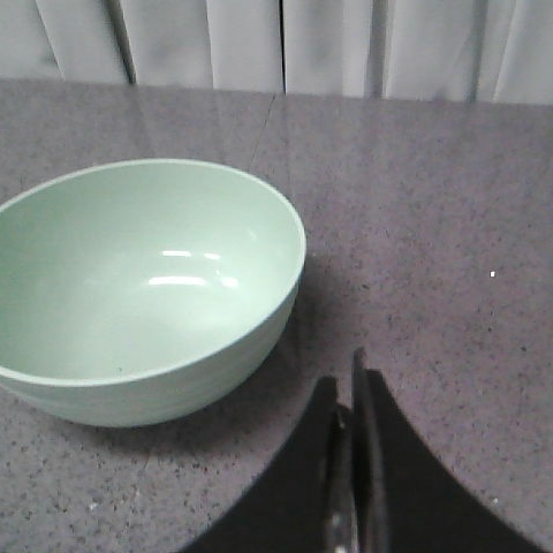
**Is the separation between the bowl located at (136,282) and the tool tip below 550 millimetres?
(A) Yes
(B) No**
A

